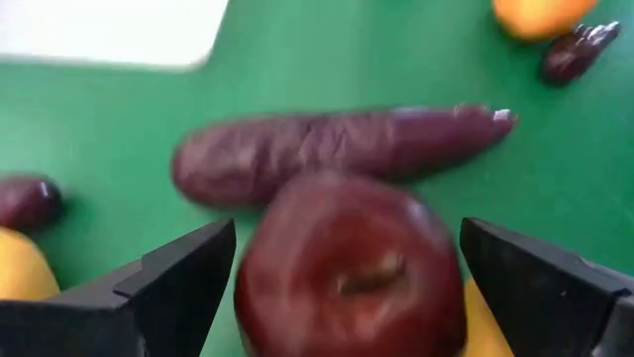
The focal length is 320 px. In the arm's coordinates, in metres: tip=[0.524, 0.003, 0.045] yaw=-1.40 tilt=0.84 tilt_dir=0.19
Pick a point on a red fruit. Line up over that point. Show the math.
Red fruit: pixel (349, 267)
Spot straight below the gripper: (349, 237)
Gap right in the image: about -0.002 m
Gap up in the image: about -0.016 m
Image right, in the arm's axes = (cos(yaw), sin(yaw)) = (cos(-1.40), sin(-1.40)) = (0.170, -0.985)
Image up, in the arm's axes = (-sin(yaw), cos(yaw)) = (0.985, 0.170)
Move = gap right * image right + gap up * image up = -0.002 * (0.170, -0.985) + (-0.016) * (0.985, 0.170) = (-0.016, -0.001) m
New position = tip + move = (0.524, 0.003) + (-0.016, -0.001) = (0.508, 0.002) m
Length of the move = sqrt((-0.016)^2 + (-0.001)^2) = 0.016 m
Lined up already (within 0.02 m)? 0.016 < 0.02, so yes
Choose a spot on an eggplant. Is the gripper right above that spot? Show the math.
Eggplant: pixel (337, 150)
Spot straight below the gripper: (349, 237)
Gap right in the image: about -0.003 m
Gap up in the image: about 0.037 m
Image right, in the arm's axes = (cos(yaw), sin(yaw)) = (cos(-1.40), sin(-1.40)) = (0.170, -0.985)
Image up, in the arm's axes = (-sin(yaw), cos(yaw)) = (0.985, 0.170)
Move = gap right * image right + gap up * image up = -0.003 * (0.170, -0.985) + 0.037 * (0.985, 0.170) = (0.036, 0.009) m
New position = tip + move = (0.524, 0.003) + (0.036, 0.009) = (0.560, 0.012) m
Length of the move = sqrt(0.036^2 + 0.009^2) = 0.037 m
Lined up (within 0.02 m)? 0.037 >= 0.02, so no
